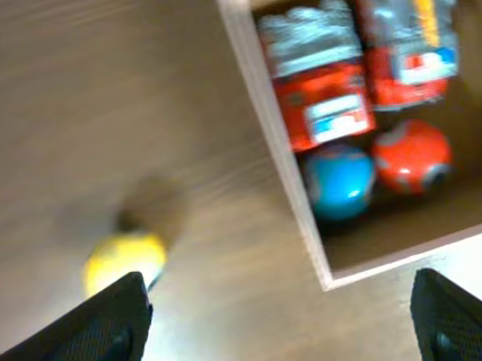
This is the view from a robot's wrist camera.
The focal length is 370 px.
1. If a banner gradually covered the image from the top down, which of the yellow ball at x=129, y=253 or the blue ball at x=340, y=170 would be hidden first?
the blue ball
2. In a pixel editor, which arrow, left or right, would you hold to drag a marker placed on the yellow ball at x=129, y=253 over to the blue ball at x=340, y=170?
right
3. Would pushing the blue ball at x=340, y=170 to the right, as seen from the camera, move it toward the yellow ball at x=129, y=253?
no
